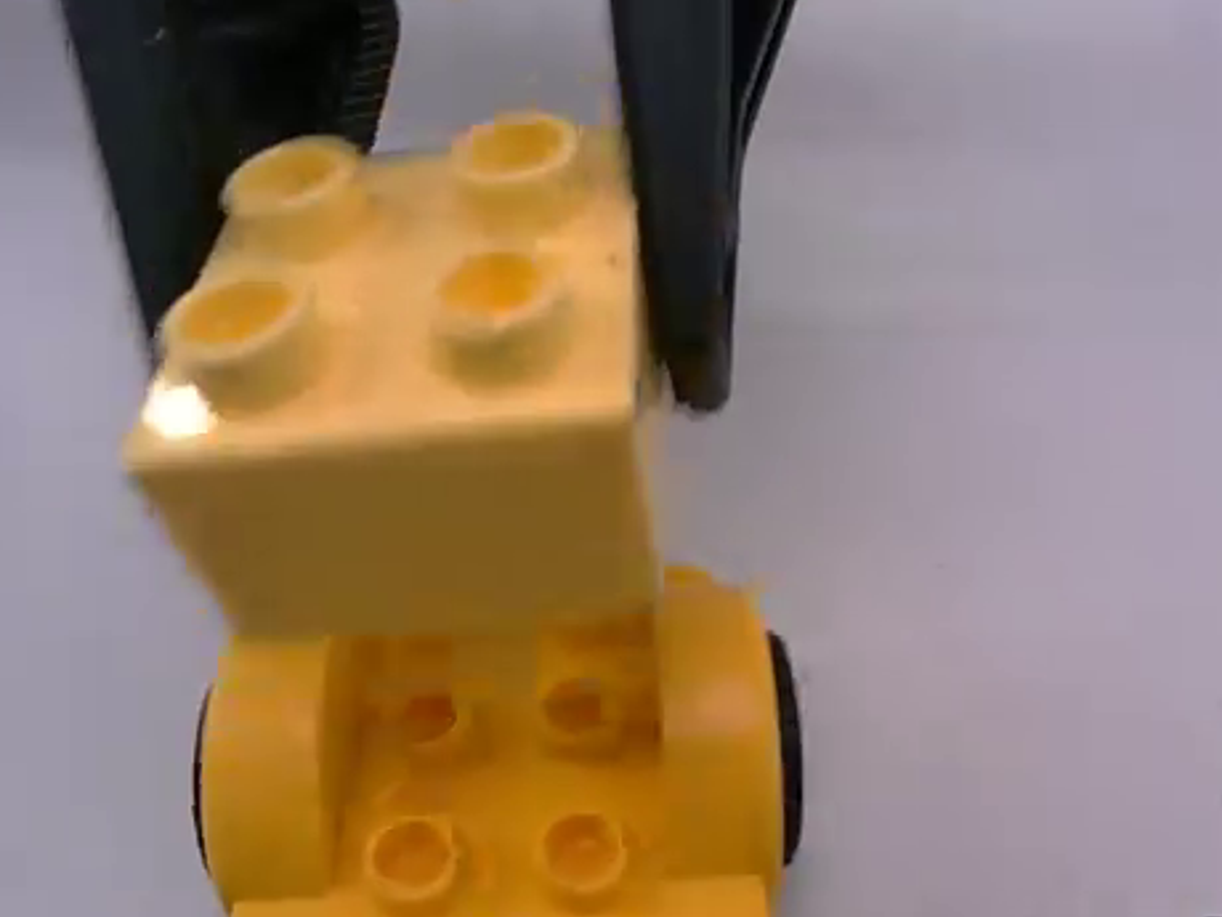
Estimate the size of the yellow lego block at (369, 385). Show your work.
Physical size ≈ 3.1 cm
Edge pixels: (144, 409), (646, 357)
Size in pixels = √((646 − 144)² + (409 − 357)²) = 505 px
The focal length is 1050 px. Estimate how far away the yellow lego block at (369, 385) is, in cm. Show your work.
Depth = focal length × physical size / size in pixels = 1050 × 3.1 / 505 = 6.4 cm
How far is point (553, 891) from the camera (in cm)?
9.7
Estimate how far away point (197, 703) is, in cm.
14.0
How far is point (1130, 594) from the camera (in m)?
0.152
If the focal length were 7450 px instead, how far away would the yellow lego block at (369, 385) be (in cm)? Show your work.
Depth = focal length × physical size / size in pixels = 7450 × 3.1 / 505 = 45.7 cm
